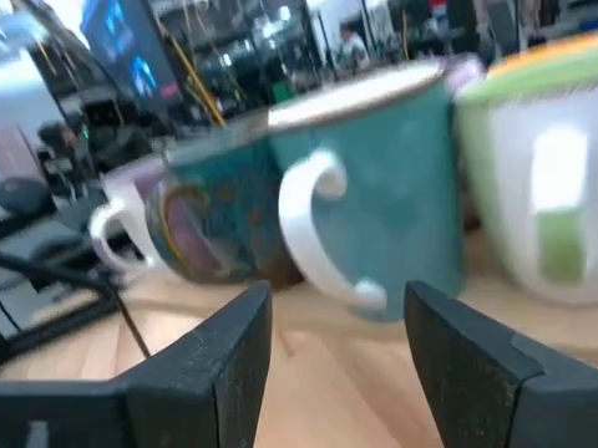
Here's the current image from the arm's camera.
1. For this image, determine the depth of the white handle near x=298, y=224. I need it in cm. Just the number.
17
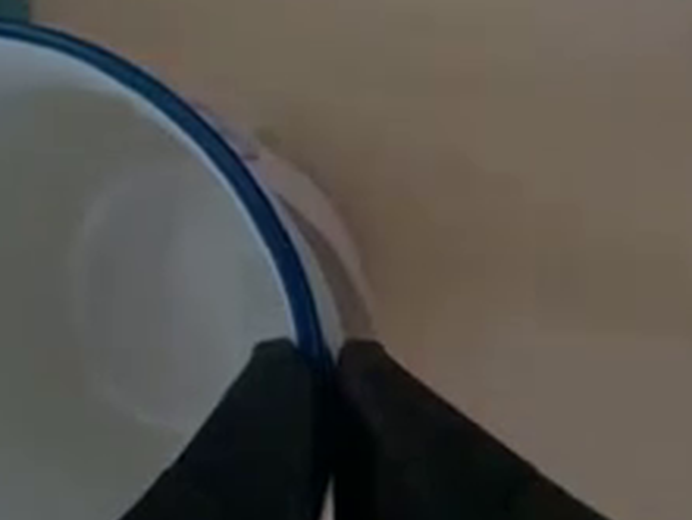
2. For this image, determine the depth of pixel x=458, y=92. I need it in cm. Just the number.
20
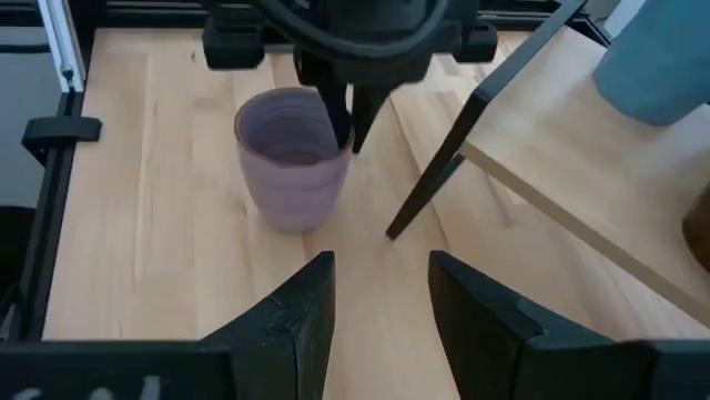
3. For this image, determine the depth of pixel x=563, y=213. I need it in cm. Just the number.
21
